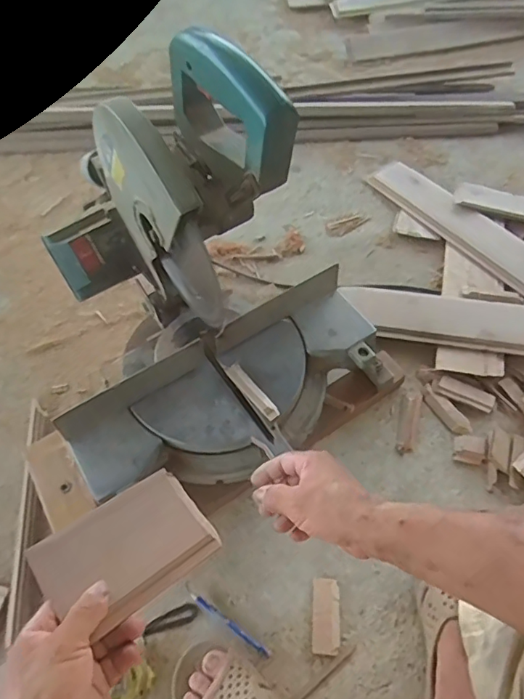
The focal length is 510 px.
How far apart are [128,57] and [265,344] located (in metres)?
1.154

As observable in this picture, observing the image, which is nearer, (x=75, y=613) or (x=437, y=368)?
(x=75, y=613)

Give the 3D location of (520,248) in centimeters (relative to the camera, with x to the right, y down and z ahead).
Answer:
(46.7, -18.3, 92.8)

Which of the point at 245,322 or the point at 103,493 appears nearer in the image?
the point at 103,493

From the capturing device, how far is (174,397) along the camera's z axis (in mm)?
699

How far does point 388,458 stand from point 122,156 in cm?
54.1

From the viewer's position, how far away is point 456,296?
34.79 inches

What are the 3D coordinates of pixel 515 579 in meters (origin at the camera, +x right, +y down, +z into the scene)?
(0.181, 0.163, 0.365)

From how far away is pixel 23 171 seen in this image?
1.161 m

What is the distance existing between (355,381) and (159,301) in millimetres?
317

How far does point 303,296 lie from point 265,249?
255 mm

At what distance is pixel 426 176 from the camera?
1.095 meters

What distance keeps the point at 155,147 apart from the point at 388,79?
1.044m

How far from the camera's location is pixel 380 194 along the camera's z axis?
3.477 feet

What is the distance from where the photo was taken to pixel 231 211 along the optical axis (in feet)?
1.857

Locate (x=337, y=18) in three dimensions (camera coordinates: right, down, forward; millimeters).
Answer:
(221, -973, 1507)

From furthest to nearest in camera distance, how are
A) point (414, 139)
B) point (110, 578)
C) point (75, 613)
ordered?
point (414, 139)
point (110, 578)
point (75, 613)

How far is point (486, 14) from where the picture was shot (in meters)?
1.375

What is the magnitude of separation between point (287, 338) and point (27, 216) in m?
0.668

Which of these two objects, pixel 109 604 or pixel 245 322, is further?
pixel 245 322

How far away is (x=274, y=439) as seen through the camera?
67.0cm

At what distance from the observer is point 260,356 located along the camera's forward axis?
0.722 m

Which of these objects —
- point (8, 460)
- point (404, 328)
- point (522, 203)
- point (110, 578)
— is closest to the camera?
point (110, 578)
